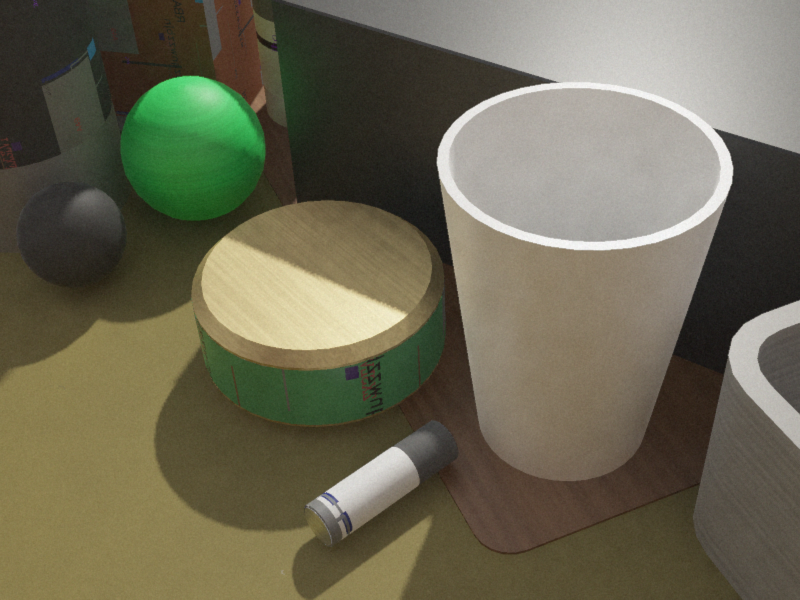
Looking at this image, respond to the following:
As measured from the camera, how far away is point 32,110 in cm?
40.4

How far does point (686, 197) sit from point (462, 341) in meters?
0.106

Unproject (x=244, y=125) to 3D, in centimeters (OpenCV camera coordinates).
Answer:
(-6.0, -6.7, 42.4)

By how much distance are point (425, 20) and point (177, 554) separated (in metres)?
0.192

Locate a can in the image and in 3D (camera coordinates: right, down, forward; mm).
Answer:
(320, 313), at (-25, 4, 353)

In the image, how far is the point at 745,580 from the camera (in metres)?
0.304

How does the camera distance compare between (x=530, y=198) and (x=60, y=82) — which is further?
(x=60, y=82)

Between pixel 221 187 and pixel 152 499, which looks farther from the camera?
pixel 221 187

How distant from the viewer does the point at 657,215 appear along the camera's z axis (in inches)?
12.98

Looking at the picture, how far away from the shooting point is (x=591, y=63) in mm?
350

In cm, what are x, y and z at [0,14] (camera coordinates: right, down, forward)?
(-13.7, -9.8, 37.8)

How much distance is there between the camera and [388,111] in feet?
1.287

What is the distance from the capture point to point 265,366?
1.126 ft

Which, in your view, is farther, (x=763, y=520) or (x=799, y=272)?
(x=799, y=272)

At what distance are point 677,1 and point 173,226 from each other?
0.213 m

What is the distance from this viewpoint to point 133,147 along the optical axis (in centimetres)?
41.9

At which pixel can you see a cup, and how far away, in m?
[571, 303], 0.281 m

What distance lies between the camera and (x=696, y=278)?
11.74 inches

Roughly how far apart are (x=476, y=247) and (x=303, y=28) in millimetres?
146
